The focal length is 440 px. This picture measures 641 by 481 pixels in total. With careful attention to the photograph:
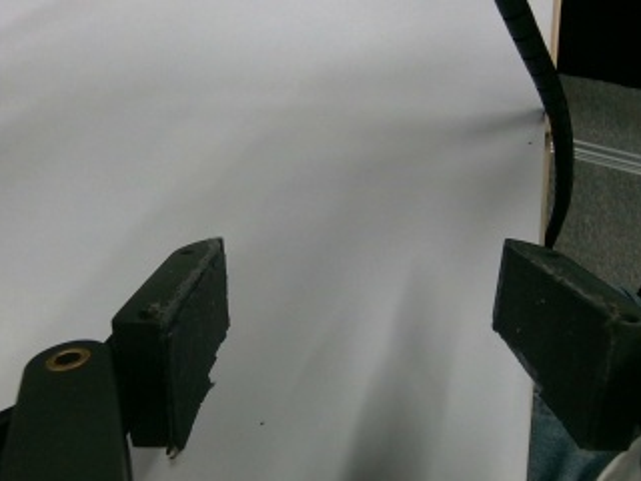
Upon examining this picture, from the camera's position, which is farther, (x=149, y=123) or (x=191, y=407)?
(x=149, y=123)

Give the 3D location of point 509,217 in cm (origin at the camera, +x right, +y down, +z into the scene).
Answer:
(8.2, -1.0, 18.7)

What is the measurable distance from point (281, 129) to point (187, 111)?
0.053 metres

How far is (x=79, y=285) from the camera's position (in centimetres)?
16.2

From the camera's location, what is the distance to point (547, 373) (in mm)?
82

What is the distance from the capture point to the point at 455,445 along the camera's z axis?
0.129 meters

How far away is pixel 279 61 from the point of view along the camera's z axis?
10.43 inches

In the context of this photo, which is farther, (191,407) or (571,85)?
(571,85)

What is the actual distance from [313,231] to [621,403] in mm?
126

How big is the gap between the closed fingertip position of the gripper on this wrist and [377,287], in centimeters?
5.3

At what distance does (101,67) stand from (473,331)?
250mm

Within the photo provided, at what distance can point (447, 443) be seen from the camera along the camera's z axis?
5.10 inches

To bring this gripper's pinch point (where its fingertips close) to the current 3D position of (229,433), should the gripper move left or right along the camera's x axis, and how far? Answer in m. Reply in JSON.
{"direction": "left", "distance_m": 0.038}

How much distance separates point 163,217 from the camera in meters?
0.184

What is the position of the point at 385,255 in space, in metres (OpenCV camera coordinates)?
(0.026, 0.006, 0.173)

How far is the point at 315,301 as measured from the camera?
0.160 m

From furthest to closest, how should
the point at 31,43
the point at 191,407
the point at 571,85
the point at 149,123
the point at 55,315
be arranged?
the point at 571,85 > the point at 31,43 > the point at 149,123 > the point at 55,315 > the point at 191,407

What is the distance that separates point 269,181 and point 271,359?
86 millimetres

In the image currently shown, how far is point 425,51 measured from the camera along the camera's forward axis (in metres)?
0.277

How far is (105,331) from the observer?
151mm

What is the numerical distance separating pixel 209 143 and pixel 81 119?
0.235 feet

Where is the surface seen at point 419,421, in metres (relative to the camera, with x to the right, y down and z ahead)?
(0.031, 0.056, 0.133)

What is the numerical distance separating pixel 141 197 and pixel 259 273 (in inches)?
2.68

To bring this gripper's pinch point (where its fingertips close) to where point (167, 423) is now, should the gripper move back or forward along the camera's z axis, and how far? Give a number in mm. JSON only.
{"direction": "back", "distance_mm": 44}

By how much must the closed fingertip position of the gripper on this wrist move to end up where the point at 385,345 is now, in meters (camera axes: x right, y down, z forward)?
(0.012, 0.029, 0.036)

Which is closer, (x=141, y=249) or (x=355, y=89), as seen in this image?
(x=141, y=249)

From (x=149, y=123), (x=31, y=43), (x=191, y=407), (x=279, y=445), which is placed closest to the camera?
(x=191, y=407)
